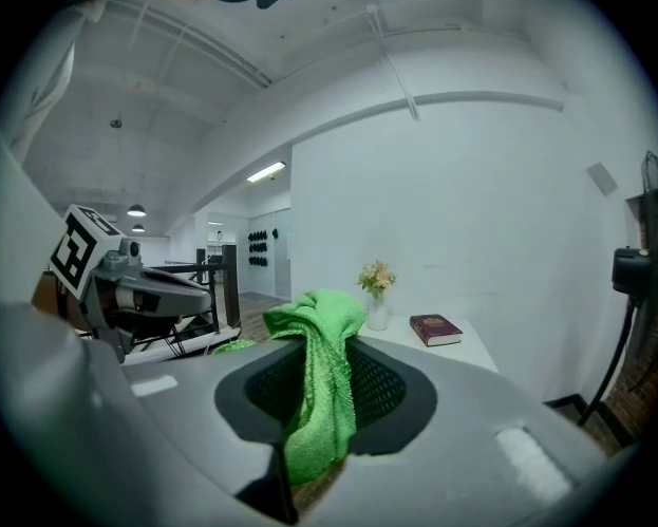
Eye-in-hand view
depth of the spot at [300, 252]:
1.205m
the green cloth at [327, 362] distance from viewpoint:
0.085m
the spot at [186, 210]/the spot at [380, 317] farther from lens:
The spot at [186, 210]
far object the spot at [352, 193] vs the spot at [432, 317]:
The spot at [352, 193]
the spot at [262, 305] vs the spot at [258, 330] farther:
The spot at [262, 305]
